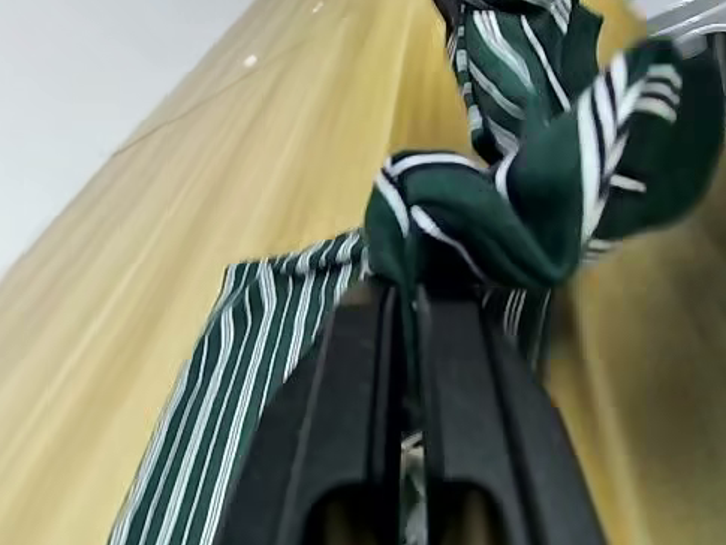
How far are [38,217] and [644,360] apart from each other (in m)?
0.848

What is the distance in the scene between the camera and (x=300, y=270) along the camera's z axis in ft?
1.054

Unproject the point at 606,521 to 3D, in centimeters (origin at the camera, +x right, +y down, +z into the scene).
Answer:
(8.0, 8.2, 15.0)

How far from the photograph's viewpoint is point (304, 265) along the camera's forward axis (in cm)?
32.0

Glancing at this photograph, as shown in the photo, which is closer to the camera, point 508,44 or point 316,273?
point 508,44

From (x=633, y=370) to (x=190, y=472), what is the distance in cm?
23.2

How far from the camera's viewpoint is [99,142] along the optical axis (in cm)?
82.2

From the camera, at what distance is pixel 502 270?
79mm

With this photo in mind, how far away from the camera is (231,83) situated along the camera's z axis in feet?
2.502

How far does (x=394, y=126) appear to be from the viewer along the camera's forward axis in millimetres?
405

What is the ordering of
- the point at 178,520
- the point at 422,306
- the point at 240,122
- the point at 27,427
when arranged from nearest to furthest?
the point at 422,306, the point at 178,520, the point at 27,427, the point at 240,122

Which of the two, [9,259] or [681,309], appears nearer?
[681,309]

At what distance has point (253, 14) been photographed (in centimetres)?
107.5

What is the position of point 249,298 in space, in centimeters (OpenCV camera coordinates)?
(-8.4, 1.9, 33.5)

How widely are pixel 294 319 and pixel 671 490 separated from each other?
0.696 feet

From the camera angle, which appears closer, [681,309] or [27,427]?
[681,309]

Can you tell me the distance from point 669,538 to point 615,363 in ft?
0.202

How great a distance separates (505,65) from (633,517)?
0.172 metres

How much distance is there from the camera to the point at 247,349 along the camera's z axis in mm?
302

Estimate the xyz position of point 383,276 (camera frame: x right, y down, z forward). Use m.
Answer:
(0.004, 0.001, 0.084)

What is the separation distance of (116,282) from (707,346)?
49.5 cm

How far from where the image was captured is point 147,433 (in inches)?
11.73

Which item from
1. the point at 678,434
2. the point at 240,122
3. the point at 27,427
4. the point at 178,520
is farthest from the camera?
the point at 240,122
